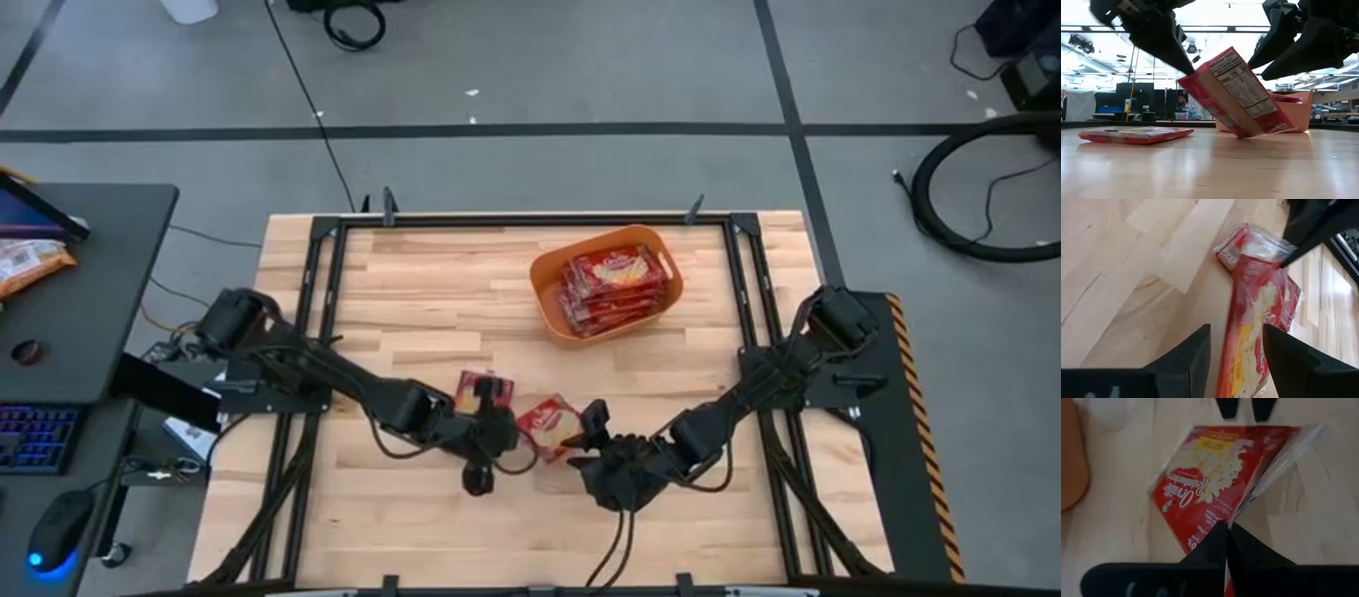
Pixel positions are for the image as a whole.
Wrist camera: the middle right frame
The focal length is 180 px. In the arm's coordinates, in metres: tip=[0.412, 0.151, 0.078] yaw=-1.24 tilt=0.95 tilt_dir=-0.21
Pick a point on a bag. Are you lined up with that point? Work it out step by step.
Bag: at (1259, 318)
Where the gripper would land if lowered vertically: (1180, 347)
Gap right in the picture ≈ 0.043 m
Gap up in the picture ≈ 0.020 m
Picture right, in the arm's axes = (cos(yaw), sin(yaw)) = (cos(-1.24), sin(-1.24)) = (0.325, -0.946)
Picture up, in the arm's axes = (-sin(yaw), cos(yaw)) = (0.946, 0.325)
Move = gap right × picture right + gap up × picture up = 0.043 × (0.325, -0.946) + 0.020 × (0.946, 0.325) = (0.033, -0.034) m
New position = tip + move = (0.412, 0.151) + (0.033, -0.034) = (0.445, 0.117) m
Distance to move = √(0.033² + (-0.034)²) = 0.047 m
Lined up (within 0.02 m)? 0.047 ≥ 0.02, so no
